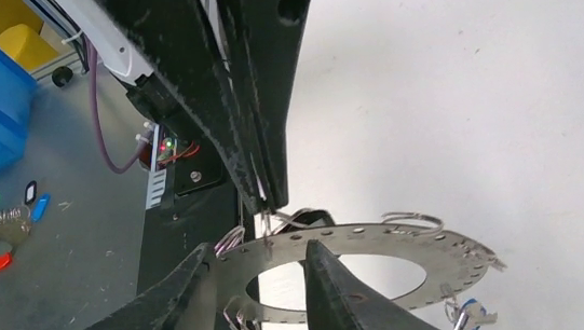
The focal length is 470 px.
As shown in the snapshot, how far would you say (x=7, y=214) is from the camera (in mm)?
698

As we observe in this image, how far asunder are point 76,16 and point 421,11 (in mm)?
387

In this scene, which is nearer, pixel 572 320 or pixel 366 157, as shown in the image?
pixel 572 320

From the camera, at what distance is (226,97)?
0.400 feet

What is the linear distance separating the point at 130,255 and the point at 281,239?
0.449 m

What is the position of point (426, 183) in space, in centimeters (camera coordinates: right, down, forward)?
(12.8, 1.9, 45.1)

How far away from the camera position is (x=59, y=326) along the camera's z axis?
1.762 ft

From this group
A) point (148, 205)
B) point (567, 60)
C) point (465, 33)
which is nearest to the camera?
point (567, 60)

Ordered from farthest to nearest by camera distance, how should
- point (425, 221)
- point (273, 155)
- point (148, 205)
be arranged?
point (148, 205), point (425, 221), point (273, 155)

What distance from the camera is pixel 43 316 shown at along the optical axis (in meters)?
0.556

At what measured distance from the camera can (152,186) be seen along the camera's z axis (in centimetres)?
60.1

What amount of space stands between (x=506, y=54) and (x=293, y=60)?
1.461 feet

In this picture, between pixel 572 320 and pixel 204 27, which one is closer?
pixel 204 27

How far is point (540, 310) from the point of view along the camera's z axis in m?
0.356

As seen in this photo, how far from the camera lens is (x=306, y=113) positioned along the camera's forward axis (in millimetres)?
561

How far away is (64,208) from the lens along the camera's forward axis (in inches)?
25.67

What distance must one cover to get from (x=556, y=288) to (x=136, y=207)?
46.8 cm

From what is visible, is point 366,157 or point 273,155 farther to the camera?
point 366,157

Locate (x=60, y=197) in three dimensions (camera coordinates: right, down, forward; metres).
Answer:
(-0.342, 0.048, 0.667)

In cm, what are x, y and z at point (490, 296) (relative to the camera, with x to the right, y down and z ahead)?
(15.8, 10.5, 37.4)

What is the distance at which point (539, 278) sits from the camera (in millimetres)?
368

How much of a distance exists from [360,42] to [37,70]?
66.7 centimetres

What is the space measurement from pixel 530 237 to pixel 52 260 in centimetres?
56.6
